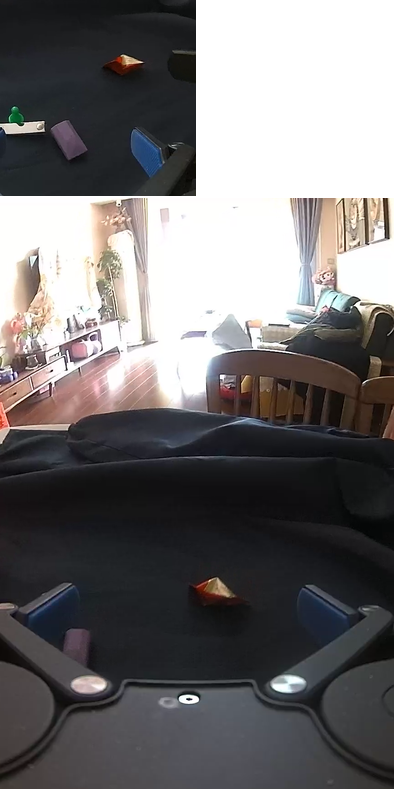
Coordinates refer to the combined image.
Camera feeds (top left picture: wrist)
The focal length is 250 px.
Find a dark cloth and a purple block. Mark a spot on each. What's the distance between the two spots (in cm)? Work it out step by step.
Dark cloth: pixel (38, 36), depth ~ 33.6 cm
Purple block: pixel (68, 139), depth ~ 23.5 cm
Difference in the image plane ~ 12.0 cm
Depth difference = 33.6 - 23.5 = 10.1 cm
Distance = sqrt(difference in the image plane**2 + depth difference**2) = sqrt(12.0**2 + 10.1**2) = 15.7 cm
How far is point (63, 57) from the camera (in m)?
0.32
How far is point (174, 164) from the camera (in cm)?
8.5
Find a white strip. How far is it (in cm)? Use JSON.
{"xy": [18, 128], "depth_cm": 24.2}
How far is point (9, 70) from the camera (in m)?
0.30
